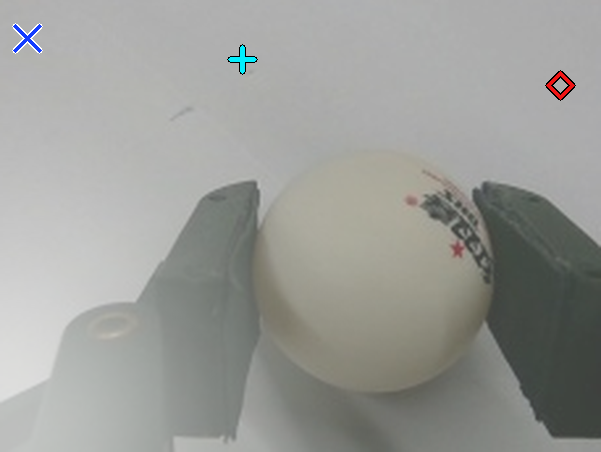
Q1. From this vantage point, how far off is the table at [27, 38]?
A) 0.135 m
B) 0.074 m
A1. A

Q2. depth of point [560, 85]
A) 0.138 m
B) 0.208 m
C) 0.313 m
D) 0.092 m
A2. A

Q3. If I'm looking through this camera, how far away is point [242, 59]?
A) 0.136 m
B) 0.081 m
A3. A

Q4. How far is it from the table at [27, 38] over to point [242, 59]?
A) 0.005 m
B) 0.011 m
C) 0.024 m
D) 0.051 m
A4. D

